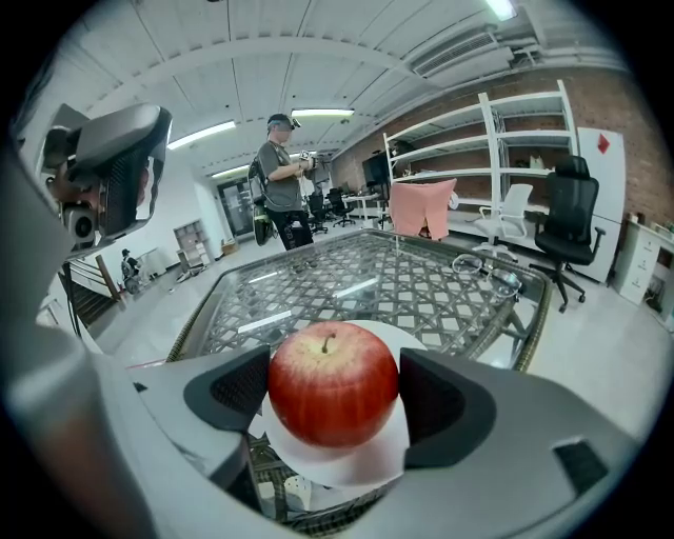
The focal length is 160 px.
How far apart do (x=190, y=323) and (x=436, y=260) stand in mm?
525

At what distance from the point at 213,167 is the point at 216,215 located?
64.60 inches

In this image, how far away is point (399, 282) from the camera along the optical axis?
28.1 centimetres

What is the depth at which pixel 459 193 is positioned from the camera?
80.61 inches

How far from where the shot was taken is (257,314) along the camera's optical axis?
0.901 feet

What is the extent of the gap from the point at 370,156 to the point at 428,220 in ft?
12.23

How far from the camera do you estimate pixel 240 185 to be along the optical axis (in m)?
4.97

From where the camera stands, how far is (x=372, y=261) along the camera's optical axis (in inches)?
15.05

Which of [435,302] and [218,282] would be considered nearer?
[435,302]

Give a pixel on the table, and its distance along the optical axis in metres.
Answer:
(348, 275), 0.349 metres

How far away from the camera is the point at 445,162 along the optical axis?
2.04m

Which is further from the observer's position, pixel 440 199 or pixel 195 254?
pixel 195 254

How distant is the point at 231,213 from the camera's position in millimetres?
5117

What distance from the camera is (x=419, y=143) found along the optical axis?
2323 millimetres

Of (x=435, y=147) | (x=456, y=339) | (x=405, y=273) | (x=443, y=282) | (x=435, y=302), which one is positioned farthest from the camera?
(x=435, y=147)

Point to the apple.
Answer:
(333,383)

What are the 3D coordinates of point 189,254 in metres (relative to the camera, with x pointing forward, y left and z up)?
(3.971, 4.490, 0.647)

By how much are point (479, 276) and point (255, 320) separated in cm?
40.9

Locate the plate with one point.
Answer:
(372,460)

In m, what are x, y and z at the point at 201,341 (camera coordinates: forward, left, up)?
(0.213, 0.221, -0.112)
